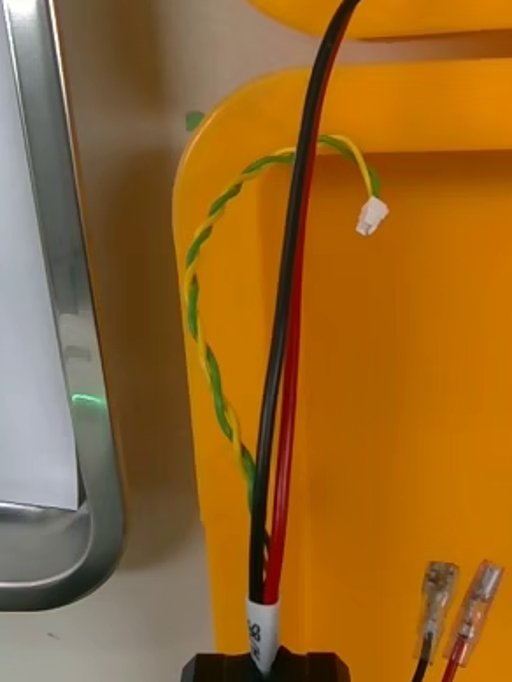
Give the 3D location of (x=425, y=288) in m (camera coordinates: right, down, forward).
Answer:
(0.048, -0.015, 0.196)

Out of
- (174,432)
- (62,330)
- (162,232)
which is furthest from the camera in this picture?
(174,432)

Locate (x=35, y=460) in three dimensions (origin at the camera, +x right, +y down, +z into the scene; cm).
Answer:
(-7.2, 3.9, 22.7)

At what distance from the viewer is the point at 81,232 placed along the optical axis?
0.564ft

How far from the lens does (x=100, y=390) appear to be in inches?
7.30

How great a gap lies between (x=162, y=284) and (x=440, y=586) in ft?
0.437

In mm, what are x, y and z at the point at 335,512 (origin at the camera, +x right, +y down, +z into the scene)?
(26, 56, 224)

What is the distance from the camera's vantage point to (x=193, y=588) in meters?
0.245

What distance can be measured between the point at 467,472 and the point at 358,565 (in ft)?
0.161

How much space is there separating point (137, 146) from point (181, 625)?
168 mm

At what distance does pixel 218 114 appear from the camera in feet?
0.404

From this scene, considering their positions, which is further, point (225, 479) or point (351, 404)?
point (351, 404)

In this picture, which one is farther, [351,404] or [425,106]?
[351,404]

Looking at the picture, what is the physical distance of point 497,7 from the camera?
0.113 m

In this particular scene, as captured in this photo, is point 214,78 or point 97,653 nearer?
point 214,78

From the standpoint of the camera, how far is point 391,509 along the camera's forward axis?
0.221 metres

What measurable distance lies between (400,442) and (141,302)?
0.296 feet

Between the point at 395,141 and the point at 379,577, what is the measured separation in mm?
159

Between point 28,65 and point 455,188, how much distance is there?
11.2cm

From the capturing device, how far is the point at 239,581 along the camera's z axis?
0.157m

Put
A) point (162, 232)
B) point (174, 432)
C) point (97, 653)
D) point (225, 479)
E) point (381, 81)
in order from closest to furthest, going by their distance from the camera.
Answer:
point (381, 81) → point (225, 479) → point (162, 232) → point (174, 432) → point (97, 653)

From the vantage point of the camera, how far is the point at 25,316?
0.211m

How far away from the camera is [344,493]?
0.727 ft
